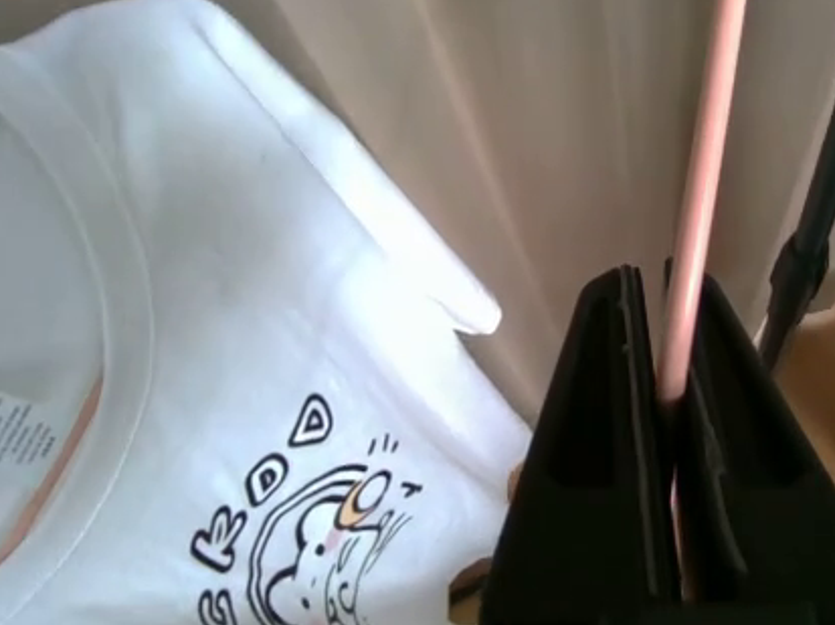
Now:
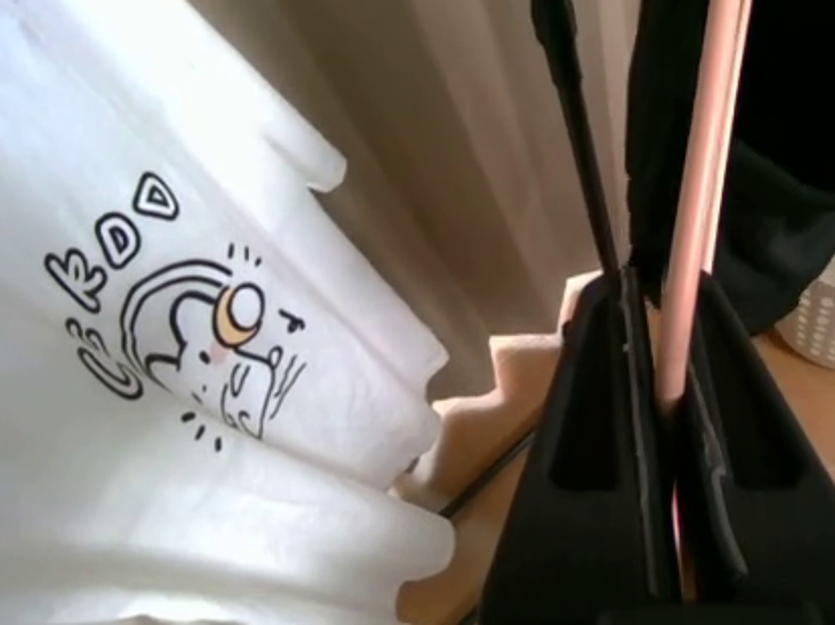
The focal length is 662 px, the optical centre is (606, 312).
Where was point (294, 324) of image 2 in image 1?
[412, 490]
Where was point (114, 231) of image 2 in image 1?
[264, 474]
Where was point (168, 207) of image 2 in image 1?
[323, 428]
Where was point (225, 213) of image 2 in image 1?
[374, 403]
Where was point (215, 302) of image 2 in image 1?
[343, 499]
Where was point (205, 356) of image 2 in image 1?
[320, 549]
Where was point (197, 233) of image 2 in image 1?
[343, 442]
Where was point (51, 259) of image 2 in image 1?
[198, 538]
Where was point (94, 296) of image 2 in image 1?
[230, 549]
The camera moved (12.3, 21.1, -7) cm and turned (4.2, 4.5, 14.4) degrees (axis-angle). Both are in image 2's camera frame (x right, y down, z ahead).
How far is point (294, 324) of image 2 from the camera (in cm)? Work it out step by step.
Match in image 1: (412, 490)
Lens distortion: small
Corrected for the turn = (412, 490) rotated by (-4.2, -4.5, -14.4) degrees = (409, 600)
Disparity in y = 600 - 324 = 276 px
Pixels from centre = 600 - 312 = 288 px
Depth = (focal length · move down - pixels from centre · move ahead) / disparity = (662 · 21.1 - 288 · (-7)) / 276 = (13968.2 - (-2016)) / 276 = 15984.2 / 276 = 57.9 cm
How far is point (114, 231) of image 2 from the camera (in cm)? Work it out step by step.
Match in image 1: (264, 474)
Lens distortion: too large to triangulate
Depth ≈ 40.2 cm
